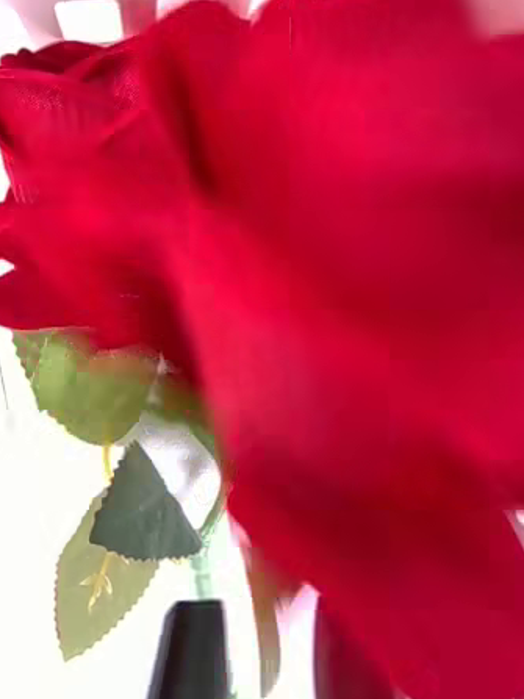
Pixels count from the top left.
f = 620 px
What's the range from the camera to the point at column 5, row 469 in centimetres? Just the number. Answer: 19.1
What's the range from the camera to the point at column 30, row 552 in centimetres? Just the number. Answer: 19.6
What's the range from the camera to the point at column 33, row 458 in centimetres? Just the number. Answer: 19.2
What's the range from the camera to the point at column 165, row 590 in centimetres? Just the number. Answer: 20.5
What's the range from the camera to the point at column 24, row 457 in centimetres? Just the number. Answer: 19.1
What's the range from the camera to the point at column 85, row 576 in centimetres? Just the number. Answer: 19.9
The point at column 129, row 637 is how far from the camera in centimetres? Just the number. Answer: 20.7
